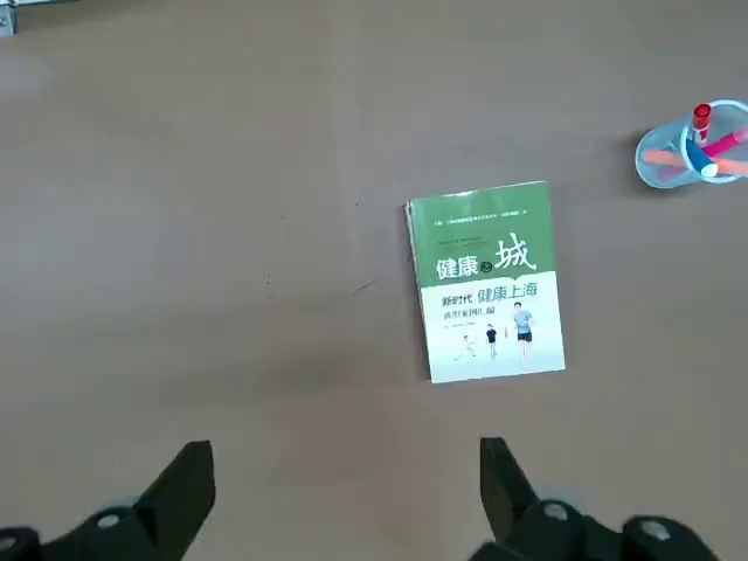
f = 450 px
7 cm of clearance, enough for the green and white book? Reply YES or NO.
NO.
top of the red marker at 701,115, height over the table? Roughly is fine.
It reaches 10 cm.
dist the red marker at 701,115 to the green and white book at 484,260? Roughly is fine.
About 28 cm apart.
